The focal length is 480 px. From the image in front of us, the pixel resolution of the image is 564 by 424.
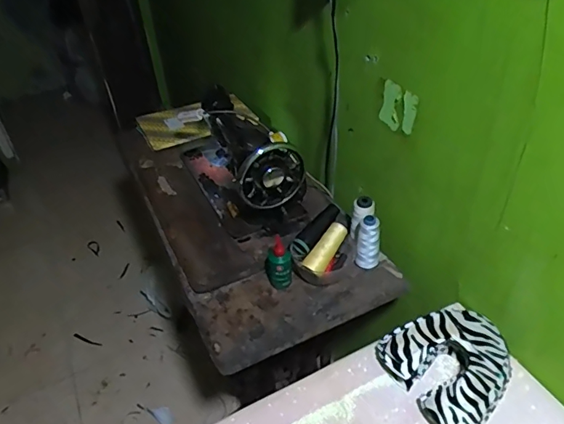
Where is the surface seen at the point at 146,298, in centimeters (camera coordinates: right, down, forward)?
(-51.6, 32.9, 181.9)

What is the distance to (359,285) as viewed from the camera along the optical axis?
0.925m

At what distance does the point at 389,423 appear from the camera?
698mm

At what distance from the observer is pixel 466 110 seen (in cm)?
71.4

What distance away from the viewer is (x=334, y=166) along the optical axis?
3.615 ft

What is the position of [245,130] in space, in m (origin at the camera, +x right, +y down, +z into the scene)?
(-0.073, -0.166, 0.973)

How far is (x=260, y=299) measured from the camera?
35.42 inches

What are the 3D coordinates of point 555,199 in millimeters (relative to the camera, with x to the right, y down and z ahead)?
(346, -15, 605)

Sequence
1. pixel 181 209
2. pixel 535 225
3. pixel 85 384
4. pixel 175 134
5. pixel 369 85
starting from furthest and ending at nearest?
pixel 85 384
pixel 175 134
pixel 181 209
pixel 369 85
pixel 535 225

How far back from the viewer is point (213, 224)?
3.396 feet

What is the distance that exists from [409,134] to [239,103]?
718 mm

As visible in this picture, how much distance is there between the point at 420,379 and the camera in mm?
752

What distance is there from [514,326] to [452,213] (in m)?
0.203

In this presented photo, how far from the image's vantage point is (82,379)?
166.3cm

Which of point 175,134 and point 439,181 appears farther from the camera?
point 175,134

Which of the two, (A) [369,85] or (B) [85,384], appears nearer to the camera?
(A) [369,85]

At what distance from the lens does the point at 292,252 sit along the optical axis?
2.998 feet

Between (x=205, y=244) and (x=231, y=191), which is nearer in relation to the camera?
(x=205, y=244)

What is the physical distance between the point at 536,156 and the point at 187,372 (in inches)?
54.54

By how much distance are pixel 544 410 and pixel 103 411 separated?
4.459ft

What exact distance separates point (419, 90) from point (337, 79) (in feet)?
0.715

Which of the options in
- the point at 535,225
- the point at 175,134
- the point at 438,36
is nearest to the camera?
the point at 535,225

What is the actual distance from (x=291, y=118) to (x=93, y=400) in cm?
113.2
